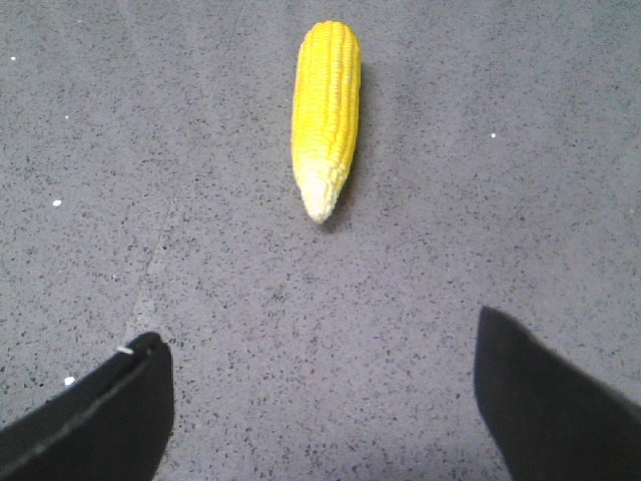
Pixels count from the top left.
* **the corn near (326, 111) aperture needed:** 4.6 cm
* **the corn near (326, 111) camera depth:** 33.3 cm
